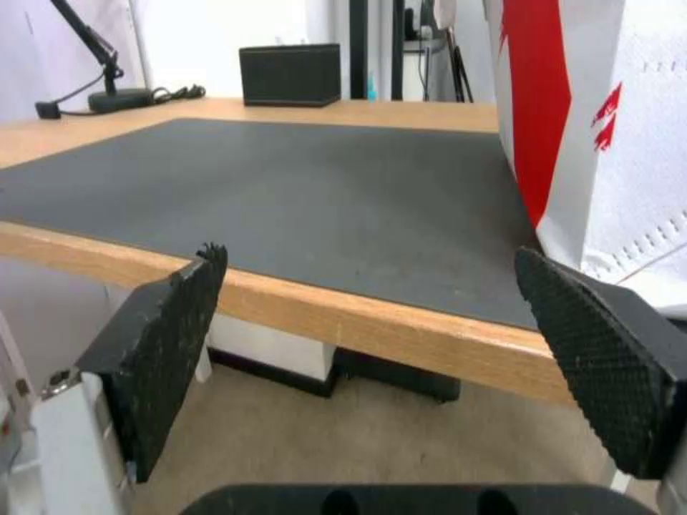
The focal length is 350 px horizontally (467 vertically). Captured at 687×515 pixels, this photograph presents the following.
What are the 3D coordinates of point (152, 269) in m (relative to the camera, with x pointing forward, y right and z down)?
(0.290, -0.160, 0.009)

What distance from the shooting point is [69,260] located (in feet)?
1.09

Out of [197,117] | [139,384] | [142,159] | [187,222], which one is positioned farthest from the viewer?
[197,117]

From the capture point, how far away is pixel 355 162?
0.45m

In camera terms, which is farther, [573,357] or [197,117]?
[197,117]

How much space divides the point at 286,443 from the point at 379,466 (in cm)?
29.7

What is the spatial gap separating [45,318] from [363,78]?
109.4 cm

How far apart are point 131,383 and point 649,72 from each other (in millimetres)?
232

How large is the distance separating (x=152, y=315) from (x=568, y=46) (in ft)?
0.74

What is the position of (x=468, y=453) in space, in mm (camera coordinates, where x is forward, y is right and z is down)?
(1042, 374, 449)

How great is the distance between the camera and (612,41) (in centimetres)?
16.8

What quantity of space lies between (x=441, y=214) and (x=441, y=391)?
967 millimetres

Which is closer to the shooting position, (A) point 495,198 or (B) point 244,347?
(A) point 495,198

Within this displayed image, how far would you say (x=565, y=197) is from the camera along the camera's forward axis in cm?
20.7

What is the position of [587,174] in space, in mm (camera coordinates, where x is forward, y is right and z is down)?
(189, 133, -32)

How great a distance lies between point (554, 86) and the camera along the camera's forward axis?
207 mm

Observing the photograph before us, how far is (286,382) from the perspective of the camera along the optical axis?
1.27 metres

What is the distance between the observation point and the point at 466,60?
2831 millimetres

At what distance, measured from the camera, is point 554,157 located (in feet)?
0.70

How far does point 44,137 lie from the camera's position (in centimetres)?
65.2

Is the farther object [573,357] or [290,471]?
[290,471]

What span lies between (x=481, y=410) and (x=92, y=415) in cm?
124.4

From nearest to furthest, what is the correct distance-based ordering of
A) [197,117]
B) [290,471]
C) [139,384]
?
[139,384] → [197,117] → [290,471]
